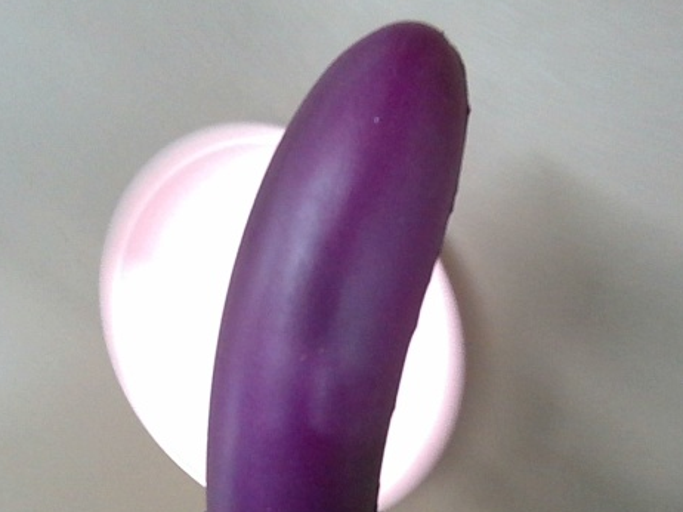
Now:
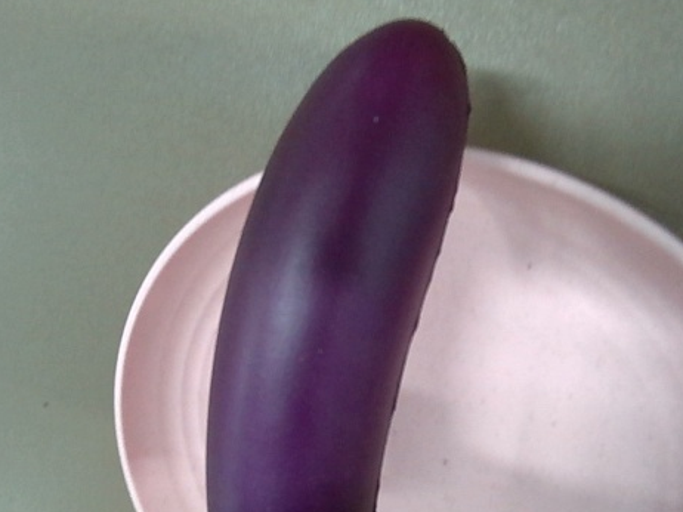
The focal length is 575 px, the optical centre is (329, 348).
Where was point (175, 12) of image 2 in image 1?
[225, 27]
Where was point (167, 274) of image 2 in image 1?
[176, 178]
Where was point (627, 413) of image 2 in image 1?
hidden
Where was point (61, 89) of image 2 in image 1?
[142, 44]
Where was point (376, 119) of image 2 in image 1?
moved
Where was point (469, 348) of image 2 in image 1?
hidden
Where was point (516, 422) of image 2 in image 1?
hidden
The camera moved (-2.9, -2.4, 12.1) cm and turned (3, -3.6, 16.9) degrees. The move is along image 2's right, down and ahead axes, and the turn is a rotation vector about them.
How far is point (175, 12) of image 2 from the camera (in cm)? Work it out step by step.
Match in image 1: (225, 27)
Lens distortion: small
With the camera's turn undone = (225, 27) rotated by (-3, 3.6, -16.9) degrees = (183, 106)
Parallax in y = 106 − 12 = 94 px
Pixels from centre = 106 − 348 = -242 px
Depth = (focal length × move down − pixels from centre × move ahead) ÷ parallax = (575 × (-2.4) − (-242) × 12.1) ÷ 94 = (-1380 − (-2928.2)) ÷ 94 = 1548.2 ÷ 94 = 16.5 cm
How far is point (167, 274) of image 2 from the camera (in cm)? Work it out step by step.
Match in image 1: (176, 178)
Lens distortion: small
With the camera's turn undone = (176, 178) rotated by (-3, 3.6, -16.9) degrees = (178, 257)
Parallax in y = 257 − 274 = -17 px
Pixels from centre = 257 − 348 = -91 px
Depth = (focal length × move down − pixels from centre × move ahead) ÷ parallax = (575 × (-2.4) − (-91) × 12.1) ÷ (-17) = (-1380 − (-1101.1)) ÷ (-17) = -278.9 ÷ (-17) = 16.4 cm
